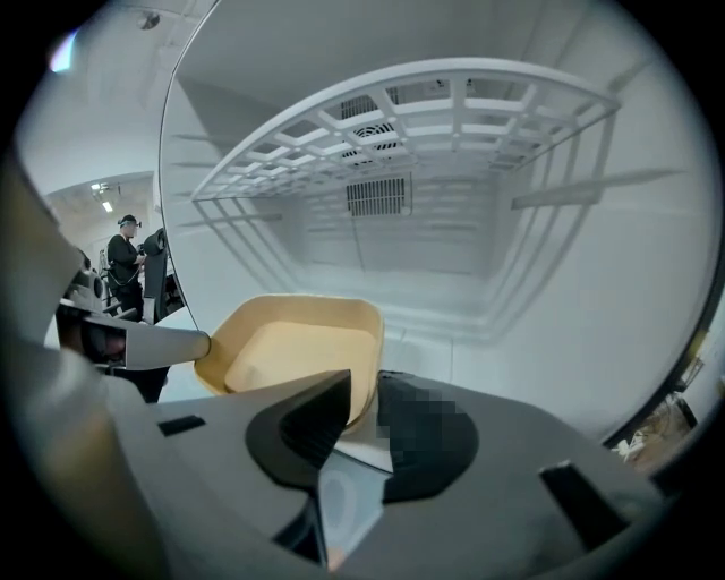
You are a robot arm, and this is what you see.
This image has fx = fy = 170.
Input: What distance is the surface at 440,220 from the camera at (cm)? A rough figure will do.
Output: 20
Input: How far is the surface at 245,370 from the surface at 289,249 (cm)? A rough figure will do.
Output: 23
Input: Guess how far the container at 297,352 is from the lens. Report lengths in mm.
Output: 153
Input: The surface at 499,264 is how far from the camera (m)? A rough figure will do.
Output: 0.17
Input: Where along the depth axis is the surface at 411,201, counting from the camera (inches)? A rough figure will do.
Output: 8
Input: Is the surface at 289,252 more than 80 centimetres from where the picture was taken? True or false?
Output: false
